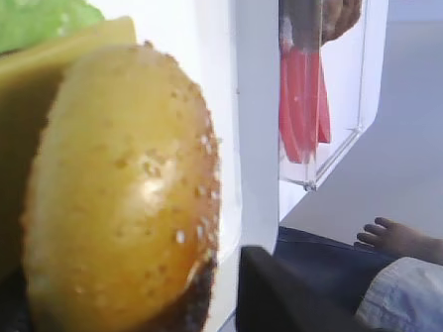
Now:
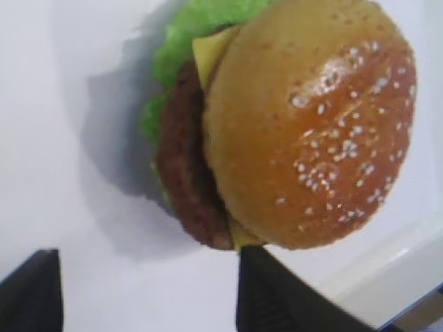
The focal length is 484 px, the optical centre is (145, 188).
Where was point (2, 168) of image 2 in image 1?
out of view
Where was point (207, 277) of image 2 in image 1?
out of view
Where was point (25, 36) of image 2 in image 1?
out of view
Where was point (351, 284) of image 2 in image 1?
out of view
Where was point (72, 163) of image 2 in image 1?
out of view
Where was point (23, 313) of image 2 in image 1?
on the gripper
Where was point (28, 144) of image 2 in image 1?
out of view
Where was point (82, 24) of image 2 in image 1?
out of view
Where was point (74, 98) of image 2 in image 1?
out of view
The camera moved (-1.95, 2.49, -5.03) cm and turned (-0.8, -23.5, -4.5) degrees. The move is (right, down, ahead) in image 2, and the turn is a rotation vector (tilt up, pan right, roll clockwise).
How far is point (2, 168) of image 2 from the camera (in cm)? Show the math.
In image 1: out of view, so can't triangulate
Estimated depth ≈ 17.9 cm
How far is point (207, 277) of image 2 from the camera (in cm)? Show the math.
In image 1: out of view, so can't triangulate
Estimated depth ≈ 24.3 cm
